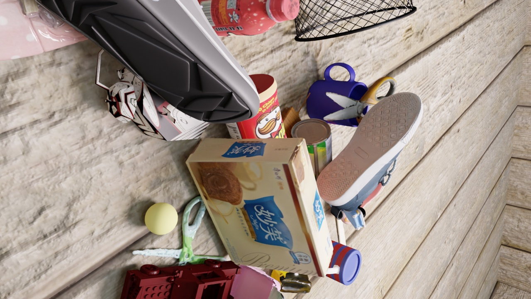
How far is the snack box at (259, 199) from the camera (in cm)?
52.8
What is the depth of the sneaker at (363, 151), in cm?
63.0
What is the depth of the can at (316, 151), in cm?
65.6
